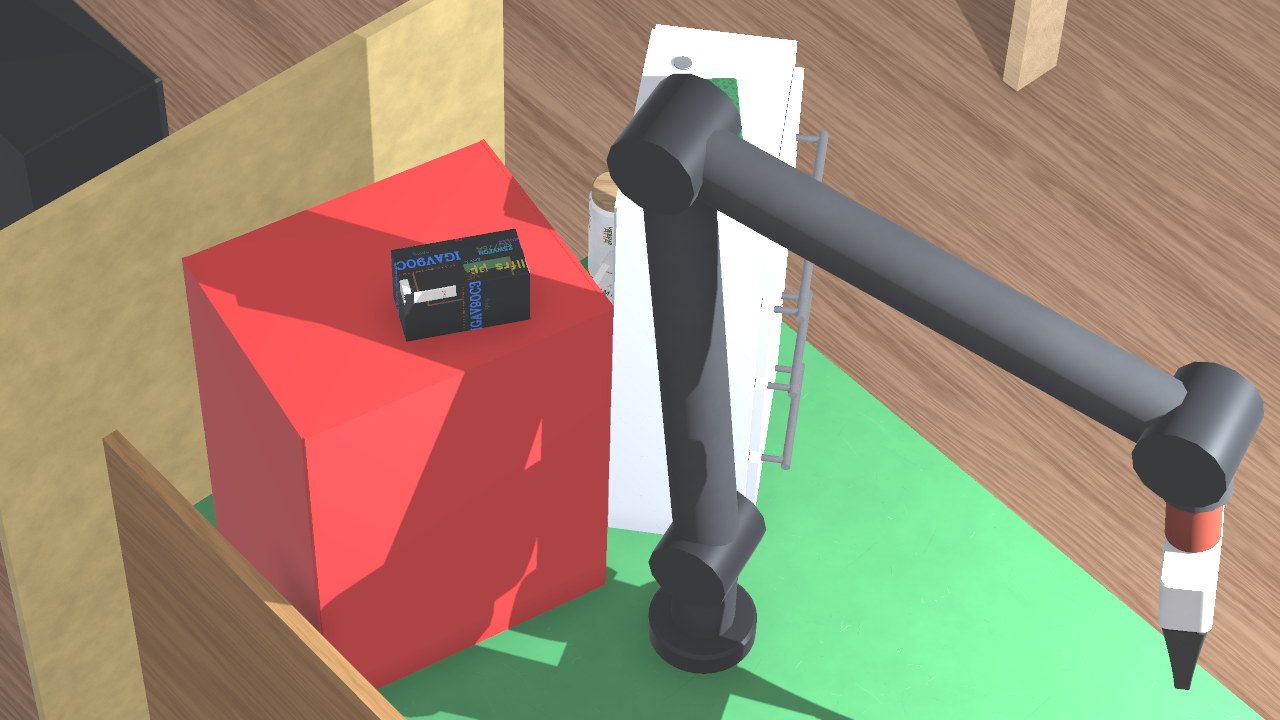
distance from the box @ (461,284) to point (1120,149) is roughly 2.51 m
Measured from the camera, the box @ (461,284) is 3.09 m away.
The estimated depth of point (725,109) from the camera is 2.93 m.
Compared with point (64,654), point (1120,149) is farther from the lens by 1.19 m.
